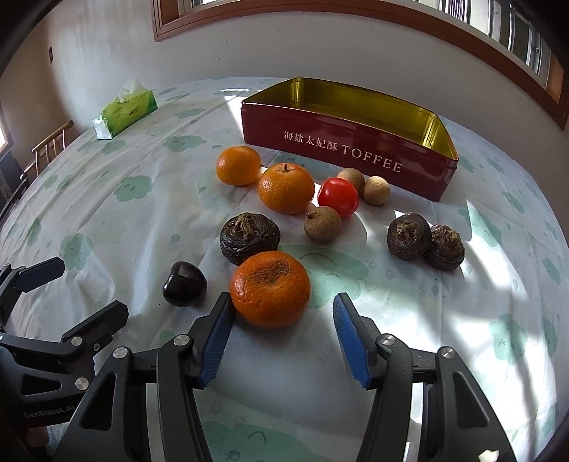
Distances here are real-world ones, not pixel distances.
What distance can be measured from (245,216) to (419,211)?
0.501 ft

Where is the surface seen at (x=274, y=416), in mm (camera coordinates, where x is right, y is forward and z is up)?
(-5, 87, -91)

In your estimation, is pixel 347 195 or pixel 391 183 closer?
pixel 347 195

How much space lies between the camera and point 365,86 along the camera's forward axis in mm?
477

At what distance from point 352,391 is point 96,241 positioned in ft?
0.786

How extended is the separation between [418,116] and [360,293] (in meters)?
0.301

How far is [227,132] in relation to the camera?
260 millimetres

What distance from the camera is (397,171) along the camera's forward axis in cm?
17.6

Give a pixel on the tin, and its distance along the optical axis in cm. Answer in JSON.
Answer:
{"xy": [349, 156], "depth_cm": 19.3}

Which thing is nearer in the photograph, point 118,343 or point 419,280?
point 118,343

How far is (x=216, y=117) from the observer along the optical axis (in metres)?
0.298

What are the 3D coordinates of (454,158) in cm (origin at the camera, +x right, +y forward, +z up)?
(16.8, 15.5, 8.1)

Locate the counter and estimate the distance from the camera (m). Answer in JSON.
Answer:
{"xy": [445, 338], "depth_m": 0.105}

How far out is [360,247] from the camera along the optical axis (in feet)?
0.491

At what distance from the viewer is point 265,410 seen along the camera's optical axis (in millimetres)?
89

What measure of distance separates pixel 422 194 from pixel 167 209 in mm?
240

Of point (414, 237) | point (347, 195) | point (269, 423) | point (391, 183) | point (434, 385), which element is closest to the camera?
point (434, 385)

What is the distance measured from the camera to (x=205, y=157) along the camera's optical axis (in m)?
0.223

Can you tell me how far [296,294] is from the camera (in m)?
0.102
